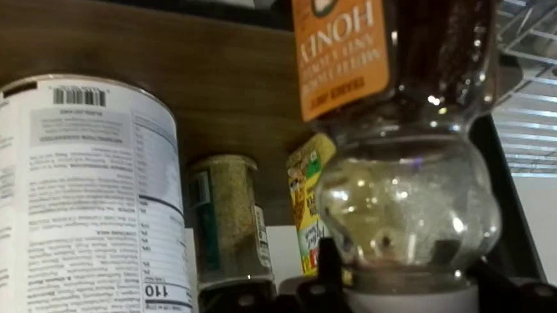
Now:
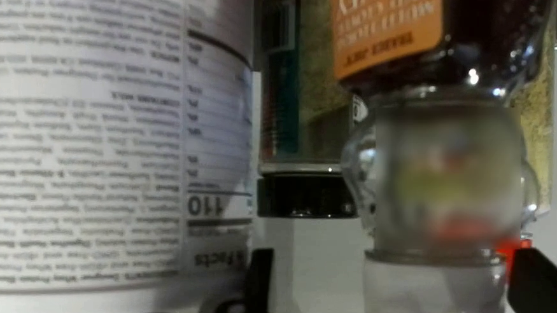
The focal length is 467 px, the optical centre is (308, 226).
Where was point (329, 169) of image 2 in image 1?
[248, 277]
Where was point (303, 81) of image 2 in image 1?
[220, 221]
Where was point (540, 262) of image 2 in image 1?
moved
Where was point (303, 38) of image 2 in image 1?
[216, 194]
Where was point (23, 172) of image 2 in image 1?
[47, 280]
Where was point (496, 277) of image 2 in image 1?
moved
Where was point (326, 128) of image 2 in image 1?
[241, 249]
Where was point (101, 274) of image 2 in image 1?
out of view
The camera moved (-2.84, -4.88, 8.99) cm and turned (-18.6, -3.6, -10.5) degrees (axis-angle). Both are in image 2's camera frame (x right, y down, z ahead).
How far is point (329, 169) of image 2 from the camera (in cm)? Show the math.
Match in image 1: (248, 277)
Lens distortion: small
Without the rotation = (248, 277) rotated by (18.6, 3.6, 10.5) degrees = (283, 115)
Shift in y = 115 - 169 = -54 px
Pixels from centre = 115 - 226 = -111 px
Depth = (focal length × move down - pixels from centre × move ahead) / shift = (467 × (-4.88) - (-111) × 8.99) / (-54) = (-2278.96 - (-997.89)) / (-54) = -1281.07 / (-54) = 23.7 cm
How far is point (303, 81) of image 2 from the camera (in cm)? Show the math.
Match in image 1: (220, 221)
Lens distortion: small
Without the rotation = (220, 221) rotated by (18.6, 3.6, 10.5) degrees = (263, 50)
Shift in x = 263 - 303 = -40 px
Pixels from centre = 263 - 308 = -45 px
Depth = (focal length × move right - pixels from centre × move ahead) / shift = (467 × (-2.84) - (-45) × 8.99) / (-40) = (-1326.28 - (-404.55)) / (-40) = -921.73 / (-40) = 23.0 cm
